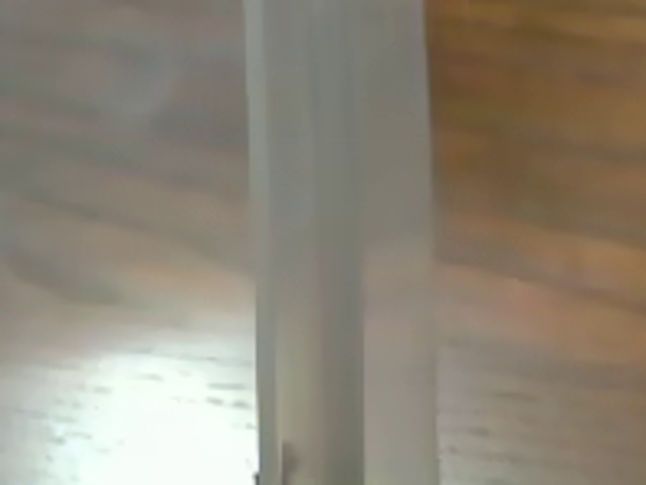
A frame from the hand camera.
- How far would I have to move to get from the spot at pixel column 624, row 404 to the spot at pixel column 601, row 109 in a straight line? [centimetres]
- Approximately 7.1 centimetres.
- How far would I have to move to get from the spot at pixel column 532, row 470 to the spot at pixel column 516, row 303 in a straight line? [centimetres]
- Approximately 4.3 centimetres.
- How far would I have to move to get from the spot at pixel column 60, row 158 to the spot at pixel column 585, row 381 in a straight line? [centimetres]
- Approximately 13.6 centimetres.
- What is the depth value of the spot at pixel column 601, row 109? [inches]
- Approximately 9.5 inches.
